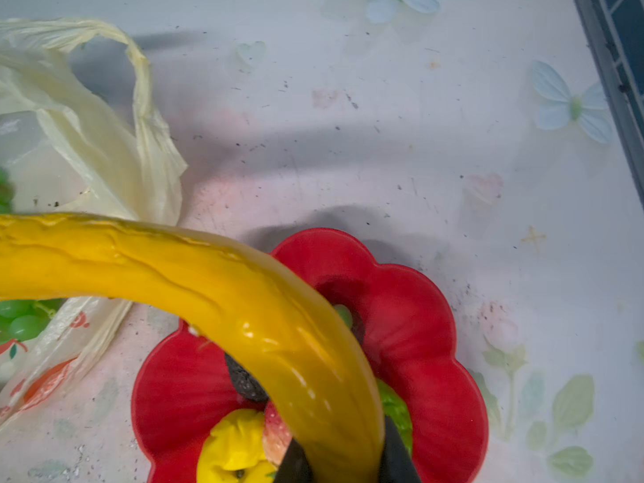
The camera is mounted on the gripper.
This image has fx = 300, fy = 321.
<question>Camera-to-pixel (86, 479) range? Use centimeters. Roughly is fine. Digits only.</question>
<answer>26</answer>
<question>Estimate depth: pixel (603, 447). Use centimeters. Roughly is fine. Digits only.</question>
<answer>23</answer>
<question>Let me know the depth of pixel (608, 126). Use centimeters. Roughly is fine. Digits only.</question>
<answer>32</answer>
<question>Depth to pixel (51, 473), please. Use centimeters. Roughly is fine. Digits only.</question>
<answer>26</answer>
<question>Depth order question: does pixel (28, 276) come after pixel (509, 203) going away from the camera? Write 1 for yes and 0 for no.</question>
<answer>0</answer>
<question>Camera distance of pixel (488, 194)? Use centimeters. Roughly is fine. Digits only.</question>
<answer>30</answer>
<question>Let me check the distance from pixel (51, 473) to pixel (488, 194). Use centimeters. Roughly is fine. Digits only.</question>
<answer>47</answer>
